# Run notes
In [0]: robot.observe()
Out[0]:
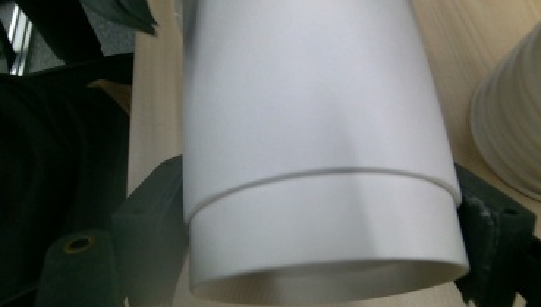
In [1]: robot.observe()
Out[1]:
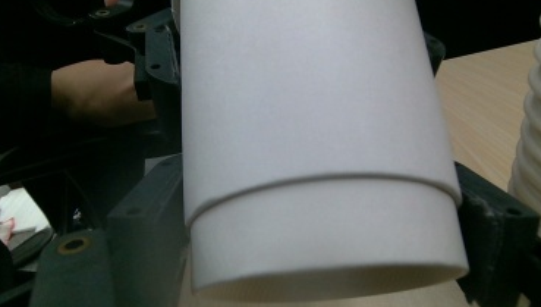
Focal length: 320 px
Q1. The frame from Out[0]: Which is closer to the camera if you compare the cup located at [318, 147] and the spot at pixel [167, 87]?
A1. The cup located at [318, 147].

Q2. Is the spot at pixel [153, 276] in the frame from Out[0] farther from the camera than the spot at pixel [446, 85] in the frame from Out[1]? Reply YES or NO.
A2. NO.

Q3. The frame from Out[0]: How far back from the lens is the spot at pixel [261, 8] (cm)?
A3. 6.8 cm.

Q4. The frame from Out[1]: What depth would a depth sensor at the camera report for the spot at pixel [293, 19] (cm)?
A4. 6.4 cm.

